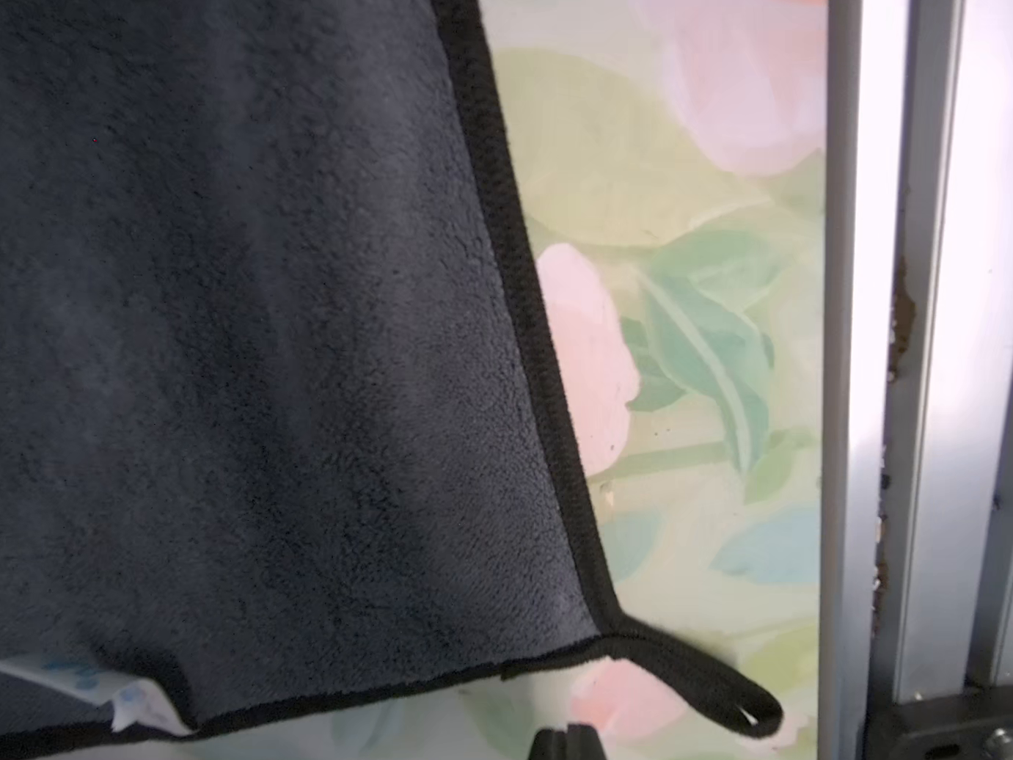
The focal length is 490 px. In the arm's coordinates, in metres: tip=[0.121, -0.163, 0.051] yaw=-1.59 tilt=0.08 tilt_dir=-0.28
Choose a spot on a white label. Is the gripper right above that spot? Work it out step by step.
White label: pixel (98, 684)
Going straight down, the gripper lands at: (567, 579)
Offset right in the picture ≈ -0.133 m
Offset up in the picture ≈ -0.029 m
Picture right, in the arm's axes = (cos(yaw), sin(yaw)) = (cos(-1.59), sin(-1.59)) = (-0.019, -1.000)
Picture up, in the arm's axes = (-sin(yaw), cos(yaw)) = (1.000, -0.019)
Move = offset right × picture right + offset up × picture up = -0.133 × (-0.019, -1.000) + (-0.029) × (1.000, -0.019) = (-0.026, 0.134) m
Target = tip + move = (0.121, -0.163) + (-0.026, 0.134) = (0.095, -0.029) m
Distance to move = √((-0.026)² + 0.134²) = 0.136 m
Lined up (within 0.02 m)? 0.136 ≥ 0.02, so no
